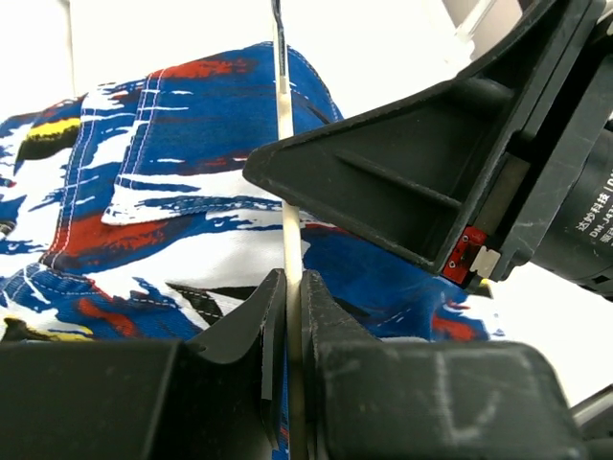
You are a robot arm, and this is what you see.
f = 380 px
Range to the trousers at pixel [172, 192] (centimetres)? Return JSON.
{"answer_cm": 20.2}
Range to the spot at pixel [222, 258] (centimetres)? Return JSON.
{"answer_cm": 19.1}
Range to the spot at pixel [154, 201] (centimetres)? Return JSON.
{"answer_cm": 20.0}
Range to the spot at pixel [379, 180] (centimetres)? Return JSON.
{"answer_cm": 13.6}
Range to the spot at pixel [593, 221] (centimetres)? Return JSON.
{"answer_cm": 12.9}
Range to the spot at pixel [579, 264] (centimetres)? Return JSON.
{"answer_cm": 14.0}
